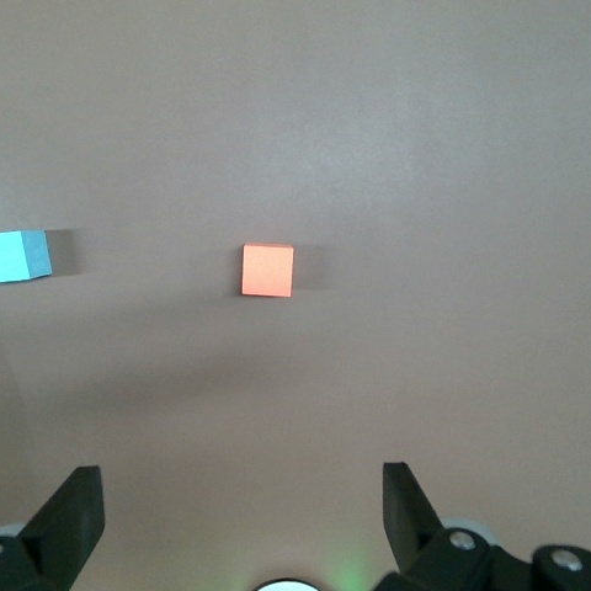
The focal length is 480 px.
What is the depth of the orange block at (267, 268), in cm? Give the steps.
Actual size ≈ 6.0 cm
Edges: (266, 294), (269, 244)
Size in pixels = √((269 − 266)² + (294 − 244)²) = 50 px
Distance = focal length × actual size / size in pixels = 480 × 6.0 / 50 = 57.6 cm
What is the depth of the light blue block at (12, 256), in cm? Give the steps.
Actual size ≈ 6.0 cm
Edges: (9, 231), (15, 281)
Size in pixels = √((15 − 9)² + (281 − 231)²) = 50 px
Distance = focal length × actual size / size in pixels = 480 × 6.0 / 50 = 57.6 cm
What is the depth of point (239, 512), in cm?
69.3
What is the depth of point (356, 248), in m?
0.626
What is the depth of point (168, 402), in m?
0.662
